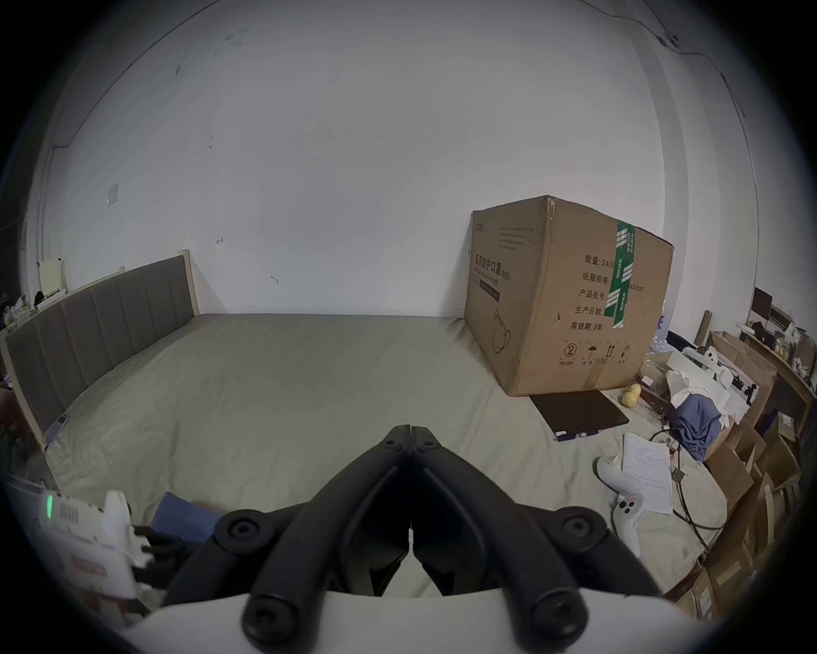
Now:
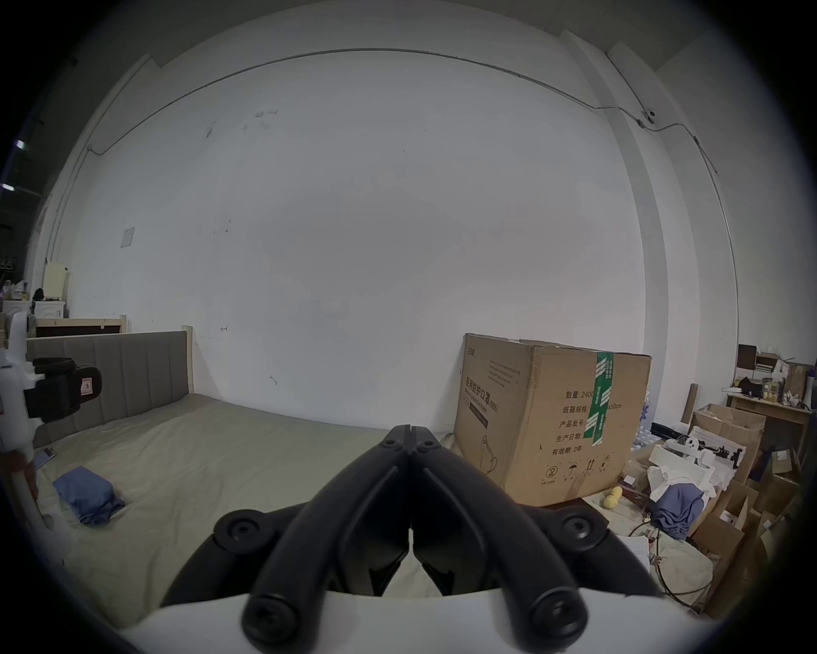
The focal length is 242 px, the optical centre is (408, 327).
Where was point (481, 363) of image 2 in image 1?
[490, 235]
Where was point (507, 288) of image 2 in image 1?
[516, 166]
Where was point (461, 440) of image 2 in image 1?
[471, 322]
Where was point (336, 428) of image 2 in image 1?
[341, 318]
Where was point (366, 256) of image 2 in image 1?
[359, 138]
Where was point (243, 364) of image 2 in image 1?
[243, 270]
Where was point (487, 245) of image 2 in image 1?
[492, 122]
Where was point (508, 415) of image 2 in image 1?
[521, 279]
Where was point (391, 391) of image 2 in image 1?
[396, 275]
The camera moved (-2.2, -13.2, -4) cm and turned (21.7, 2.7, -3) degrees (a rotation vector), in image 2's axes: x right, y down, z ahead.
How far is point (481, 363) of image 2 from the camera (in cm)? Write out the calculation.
In image 1: (490, 235)
Lens distortion: too large to triangulate
Depth ≈ 88.5 cm
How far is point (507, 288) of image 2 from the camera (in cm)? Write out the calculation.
In image 1: (516, 166)
Lens distortion: too large to triangulate
Depth ≈ 114.4 cm
